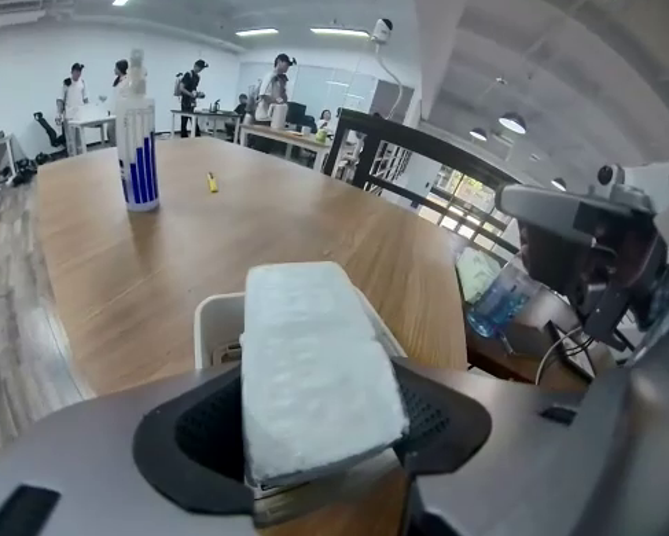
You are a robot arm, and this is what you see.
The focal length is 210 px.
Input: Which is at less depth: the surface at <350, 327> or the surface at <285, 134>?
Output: the surface at <350, 327>
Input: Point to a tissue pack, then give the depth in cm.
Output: <313, 360>, 7.7 centimetres
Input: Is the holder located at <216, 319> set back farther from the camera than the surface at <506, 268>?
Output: nope
